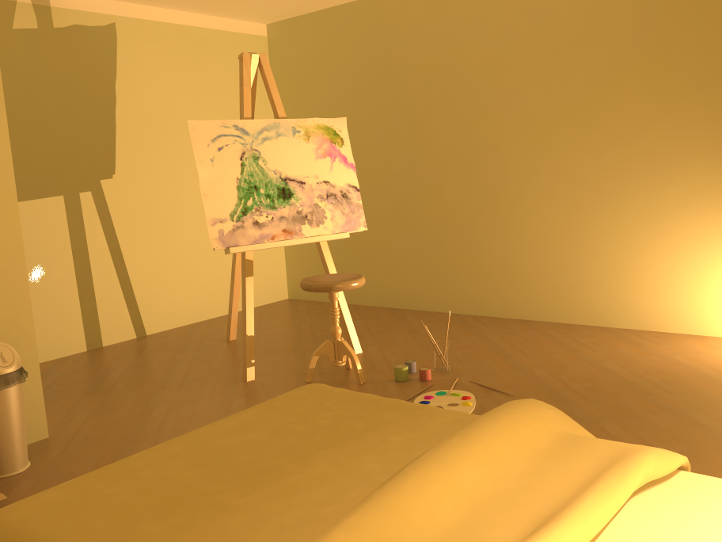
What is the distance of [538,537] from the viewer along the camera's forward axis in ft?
3.84

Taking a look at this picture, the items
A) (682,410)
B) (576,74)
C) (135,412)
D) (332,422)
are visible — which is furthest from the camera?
(576,74)

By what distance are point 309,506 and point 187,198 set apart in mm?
4299

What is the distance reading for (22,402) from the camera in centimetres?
281

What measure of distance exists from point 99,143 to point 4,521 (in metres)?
3.79

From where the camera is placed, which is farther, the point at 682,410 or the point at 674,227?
the point at 674,227

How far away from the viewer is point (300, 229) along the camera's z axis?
4.09 metres

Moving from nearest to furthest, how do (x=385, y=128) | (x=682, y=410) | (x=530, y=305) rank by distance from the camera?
(x=682, y=410) < (x=530, y=305) < (x=385, y=128)

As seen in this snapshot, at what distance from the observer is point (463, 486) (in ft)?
4.78

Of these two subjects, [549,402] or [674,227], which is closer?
[549,402]

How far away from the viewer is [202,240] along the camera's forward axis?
557 cm

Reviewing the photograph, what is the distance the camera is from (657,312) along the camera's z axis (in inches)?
172

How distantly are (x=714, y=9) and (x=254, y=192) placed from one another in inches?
108

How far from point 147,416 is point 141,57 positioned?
2871 millimetres

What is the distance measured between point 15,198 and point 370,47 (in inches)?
125

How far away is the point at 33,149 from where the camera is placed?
14.7 feet

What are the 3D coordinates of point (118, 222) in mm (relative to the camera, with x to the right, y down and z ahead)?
(-1733, -348, 4976)

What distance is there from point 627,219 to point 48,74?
381 centimetres

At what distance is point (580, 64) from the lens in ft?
14.5

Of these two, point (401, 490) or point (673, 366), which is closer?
point (401, 490)

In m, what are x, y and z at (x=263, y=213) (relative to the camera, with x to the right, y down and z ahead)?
(-0.55, -0.33, 3.96)

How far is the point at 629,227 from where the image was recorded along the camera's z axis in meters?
4.39

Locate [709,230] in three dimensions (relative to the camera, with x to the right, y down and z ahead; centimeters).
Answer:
(202, -24, 411)
